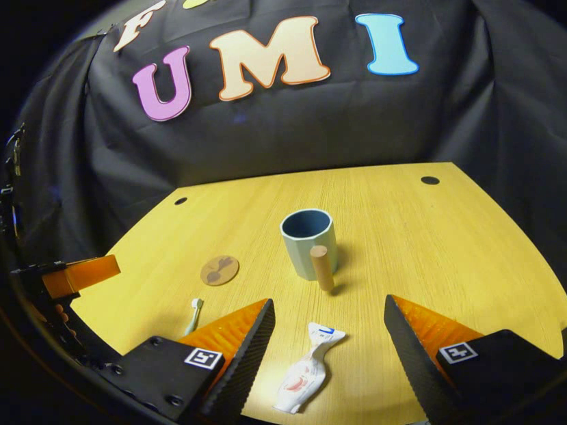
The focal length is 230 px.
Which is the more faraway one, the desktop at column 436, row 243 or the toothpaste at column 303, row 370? The desktop.
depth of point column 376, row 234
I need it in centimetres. 39 cm.
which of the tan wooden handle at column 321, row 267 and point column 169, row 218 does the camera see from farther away Point column 169, row 218.
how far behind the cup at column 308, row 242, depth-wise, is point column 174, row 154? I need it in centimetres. 47 cm.
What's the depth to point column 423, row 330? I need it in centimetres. 8 cm.
